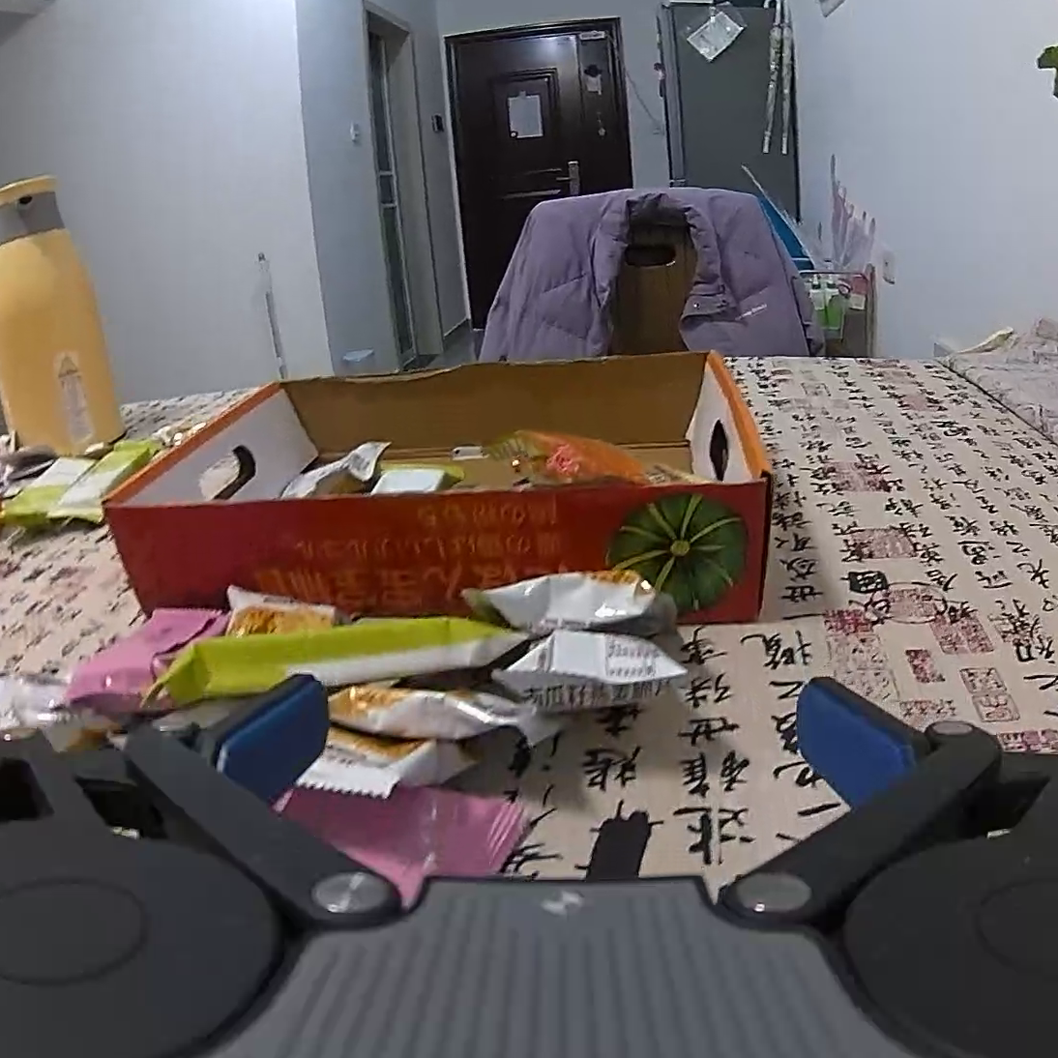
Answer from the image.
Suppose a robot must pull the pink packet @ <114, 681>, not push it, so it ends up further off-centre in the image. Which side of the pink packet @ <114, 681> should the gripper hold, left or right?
left

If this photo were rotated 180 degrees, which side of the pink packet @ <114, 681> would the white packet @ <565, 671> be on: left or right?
left

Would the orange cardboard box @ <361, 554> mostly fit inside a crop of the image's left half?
yes

